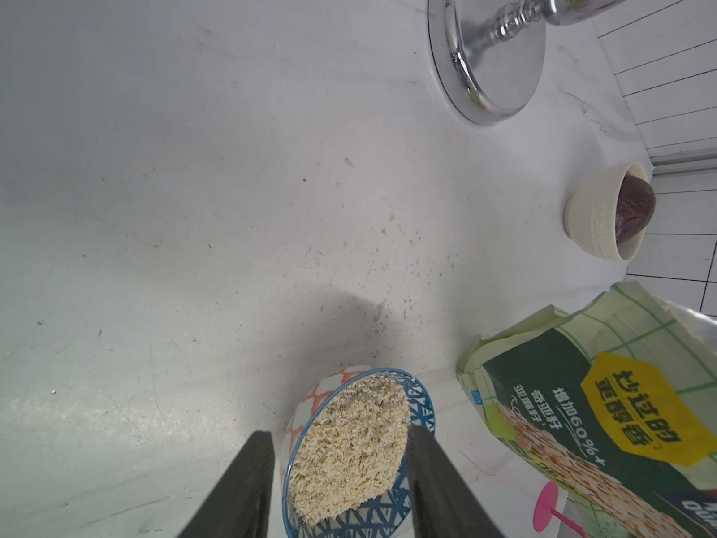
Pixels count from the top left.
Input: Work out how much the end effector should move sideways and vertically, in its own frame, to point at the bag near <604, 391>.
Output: Right by 164 mm and down by 52 mm
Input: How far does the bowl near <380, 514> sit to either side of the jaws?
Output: Right by 37 mm
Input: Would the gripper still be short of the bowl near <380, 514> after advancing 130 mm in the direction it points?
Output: Nope
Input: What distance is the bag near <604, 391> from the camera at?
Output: 179 mm
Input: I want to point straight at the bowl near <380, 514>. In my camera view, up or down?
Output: Down
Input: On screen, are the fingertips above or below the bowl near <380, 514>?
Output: Above
